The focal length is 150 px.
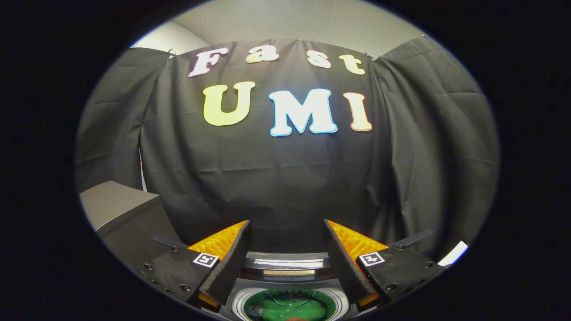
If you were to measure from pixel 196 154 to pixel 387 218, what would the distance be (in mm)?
1201

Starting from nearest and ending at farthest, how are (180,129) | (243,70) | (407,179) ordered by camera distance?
(407,179)
(180,129)
(243,70)

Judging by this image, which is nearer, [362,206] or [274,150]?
[274,150]

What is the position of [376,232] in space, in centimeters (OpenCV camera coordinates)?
(58.5, 50.8, 74.9)

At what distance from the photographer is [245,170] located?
717 mm

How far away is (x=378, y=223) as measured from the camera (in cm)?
76.4

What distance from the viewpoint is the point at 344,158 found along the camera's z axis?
766mm

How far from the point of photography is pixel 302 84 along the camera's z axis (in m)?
0.726

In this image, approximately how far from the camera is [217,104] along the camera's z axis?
695mm

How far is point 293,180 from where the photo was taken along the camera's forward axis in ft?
2.405

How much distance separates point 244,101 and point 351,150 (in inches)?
26.75

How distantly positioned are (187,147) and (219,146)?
0.656ft

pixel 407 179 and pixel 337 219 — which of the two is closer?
pixel 407 179

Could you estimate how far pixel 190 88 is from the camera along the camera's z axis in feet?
2.072

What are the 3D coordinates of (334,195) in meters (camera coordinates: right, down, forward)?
(0.252, 0.180, 0.766)

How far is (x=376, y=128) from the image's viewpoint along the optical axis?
2.500ft

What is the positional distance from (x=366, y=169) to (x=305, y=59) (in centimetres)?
91.7

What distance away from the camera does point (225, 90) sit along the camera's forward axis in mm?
704

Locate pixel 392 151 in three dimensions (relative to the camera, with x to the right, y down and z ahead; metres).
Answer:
(0.573, -0.097, 0.653)

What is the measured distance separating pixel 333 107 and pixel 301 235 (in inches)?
33.53

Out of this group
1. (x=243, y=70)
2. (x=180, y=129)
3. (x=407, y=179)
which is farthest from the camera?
(x=243, y=70)

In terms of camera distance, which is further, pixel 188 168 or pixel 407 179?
pixel 188 168

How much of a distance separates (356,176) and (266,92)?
757 millimetres
